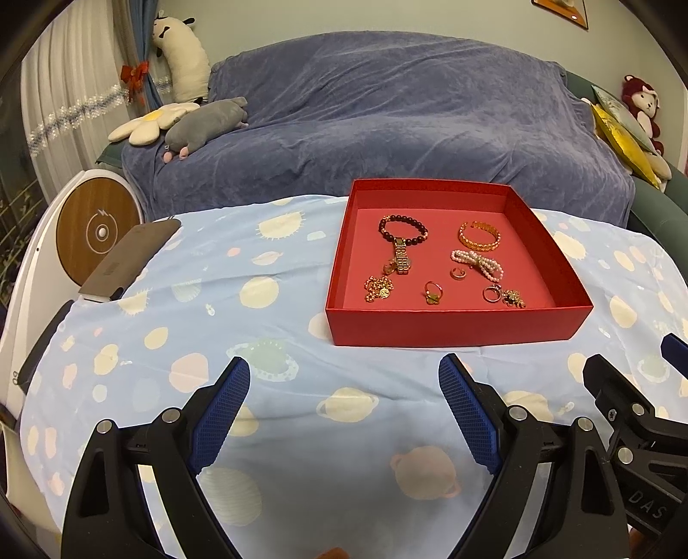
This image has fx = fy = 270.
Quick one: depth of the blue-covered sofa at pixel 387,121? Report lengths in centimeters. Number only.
81.7

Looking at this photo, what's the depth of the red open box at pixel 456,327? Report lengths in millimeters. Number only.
191

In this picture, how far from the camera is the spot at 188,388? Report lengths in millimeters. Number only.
199

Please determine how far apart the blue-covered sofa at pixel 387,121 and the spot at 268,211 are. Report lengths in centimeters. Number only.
69.5

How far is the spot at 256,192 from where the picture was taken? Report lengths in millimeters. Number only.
842

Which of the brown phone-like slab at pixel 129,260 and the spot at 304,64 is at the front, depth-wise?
brown phone-like slab at pixel 129,260

